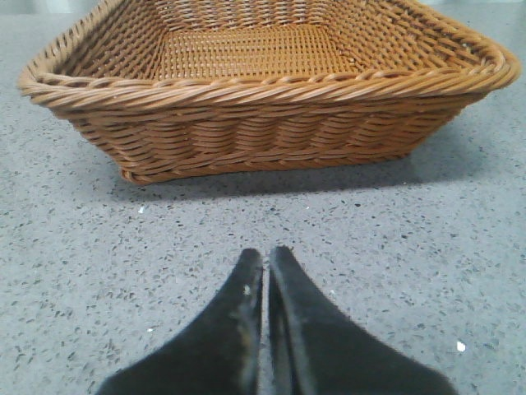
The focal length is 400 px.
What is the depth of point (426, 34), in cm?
26.9
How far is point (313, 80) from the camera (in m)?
0.188
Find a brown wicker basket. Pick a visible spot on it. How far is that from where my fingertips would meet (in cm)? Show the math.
Where the fingertips would meet: pixel (262, 296), depth ≈ 11.6 cm
Brown wicker basket: pixel (263, 123), depth ≈ 20.1 cm
Forward = object depth - fingertip depth = 20.1 - 11.6 = 8.5 cm
Right of the fingertips ≈ 0.0 cm
Down from the fingertips ≈ -6.2 cm
Total distance = √(forward² + right² + down²) = √(8.5² + 0.0² + (-6.2)²) = 10.5 cm
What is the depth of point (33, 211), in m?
0.208
